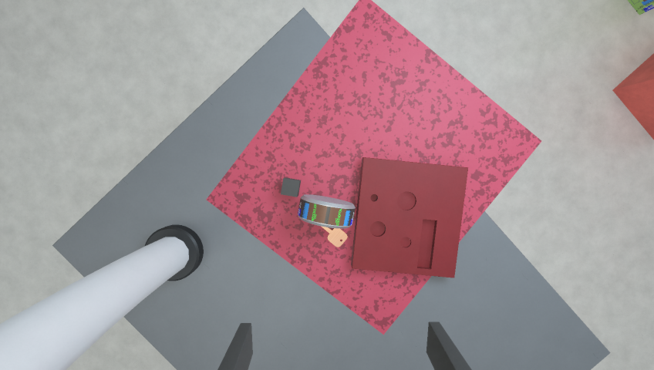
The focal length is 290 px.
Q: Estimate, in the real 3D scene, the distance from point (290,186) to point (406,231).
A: 202 mm
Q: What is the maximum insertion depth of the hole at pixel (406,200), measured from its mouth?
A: 5 mm
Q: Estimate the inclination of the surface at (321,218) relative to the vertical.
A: 82 degrees
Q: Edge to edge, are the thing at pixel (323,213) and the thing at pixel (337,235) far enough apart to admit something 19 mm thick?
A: no
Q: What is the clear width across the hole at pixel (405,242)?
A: 18 mm
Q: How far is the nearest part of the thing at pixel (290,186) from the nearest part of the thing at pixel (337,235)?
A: 57 mm
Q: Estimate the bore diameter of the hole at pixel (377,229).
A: 25 mm
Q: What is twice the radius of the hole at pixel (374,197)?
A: 12 mm
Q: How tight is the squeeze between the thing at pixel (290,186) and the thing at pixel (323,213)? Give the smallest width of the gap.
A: 9 mm
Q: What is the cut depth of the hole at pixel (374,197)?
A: 9 mm
